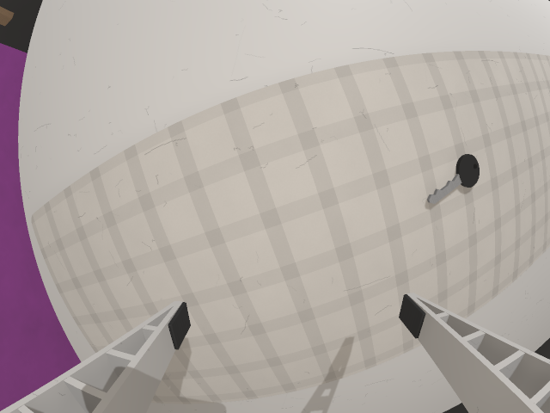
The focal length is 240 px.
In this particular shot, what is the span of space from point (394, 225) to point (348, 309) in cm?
6.0

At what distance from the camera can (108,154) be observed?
12.5cm

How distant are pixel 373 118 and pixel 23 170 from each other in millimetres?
280

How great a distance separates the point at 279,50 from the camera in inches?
4.56

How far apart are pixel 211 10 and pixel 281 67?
0.208 ft

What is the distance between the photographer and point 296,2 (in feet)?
0.361

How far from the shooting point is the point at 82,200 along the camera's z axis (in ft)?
0.415

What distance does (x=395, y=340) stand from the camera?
14.3cm

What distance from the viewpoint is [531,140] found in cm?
11.8

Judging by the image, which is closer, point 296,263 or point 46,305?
point 296,263

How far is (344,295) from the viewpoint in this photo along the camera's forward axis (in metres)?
0.136

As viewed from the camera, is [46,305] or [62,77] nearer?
[62,77]

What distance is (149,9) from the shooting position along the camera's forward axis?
0.109m

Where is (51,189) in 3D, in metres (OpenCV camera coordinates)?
(-0.175, -0.013, 0.128)

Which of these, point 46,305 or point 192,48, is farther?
point 46,305

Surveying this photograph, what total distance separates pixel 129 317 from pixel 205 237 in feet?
0.310

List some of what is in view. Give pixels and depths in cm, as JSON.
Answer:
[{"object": "key", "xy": [461, 177], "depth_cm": 12.0}]

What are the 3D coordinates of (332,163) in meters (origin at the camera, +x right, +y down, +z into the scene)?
(0.031, -0.023, 0.123)
